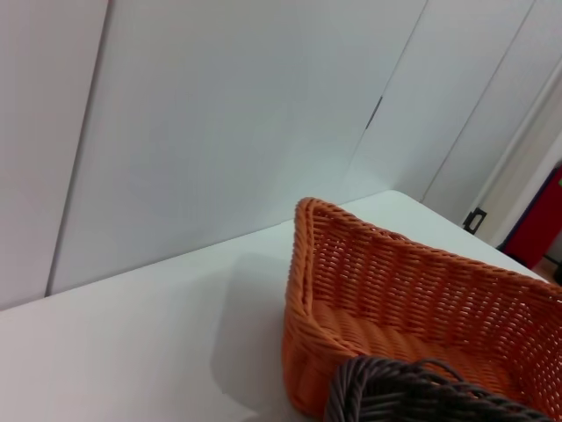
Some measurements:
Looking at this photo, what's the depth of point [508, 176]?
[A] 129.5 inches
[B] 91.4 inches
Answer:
[B] 91.4 inches
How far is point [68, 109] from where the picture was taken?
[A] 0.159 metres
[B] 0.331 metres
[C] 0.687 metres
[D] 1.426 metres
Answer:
[B] 0.331 metres
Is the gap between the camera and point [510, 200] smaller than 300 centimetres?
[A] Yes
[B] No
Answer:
[A] Yes
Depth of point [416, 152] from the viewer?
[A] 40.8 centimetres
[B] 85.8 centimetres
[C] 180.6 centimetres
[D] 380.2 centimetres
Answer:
[B] 85.8 centimetres
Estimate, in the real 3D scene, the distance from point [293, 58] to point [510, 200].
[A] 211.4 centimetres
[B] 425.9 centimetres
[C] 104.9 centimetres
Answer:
[A] 211.4 centimetres
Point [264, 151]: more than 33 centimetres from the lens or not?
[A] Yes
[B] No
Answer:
[A] Yes
